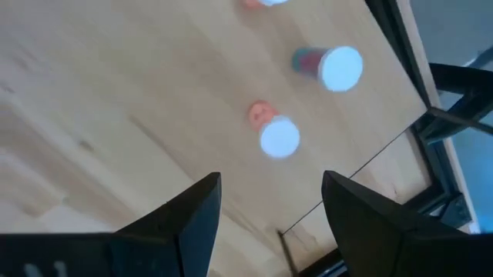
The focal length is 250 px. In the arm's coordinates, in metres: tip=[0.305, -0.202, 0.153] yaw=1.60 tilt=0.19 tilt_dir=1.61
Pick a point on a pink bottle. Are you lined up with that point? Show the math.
Pink bottle: pixel (279, 138)
Where the gripper would land: (236, 115)
Error right in the image ≈ 0.019 m
Error up in the image ≈ 0.000 m
Image right, in the arm's axes = (cos(yaw), sin(yaw)) = (cos(1.60), sin(1.60)) = (-0.029, 1.000)
Image up, in the arm's axes = (-sin(yaw), cos(yaw)) = (-1.000, -0.029)
Move = error right * image right + error up * image up = 0.019 * (-0.029, 1.000) + 0.000 * (-1.000, -0.029) = (-0.001, 0.019) m
New position = tip + move = (0.305, -0.202) + (-0.001, 0.019) = (0.304, -0.183) m
Distance to move = sqrt((-0.001)^2 + 0.019^2) = 0.019 m
Lined up (within 0.02 m)? 0.019 < 0.02, so yes
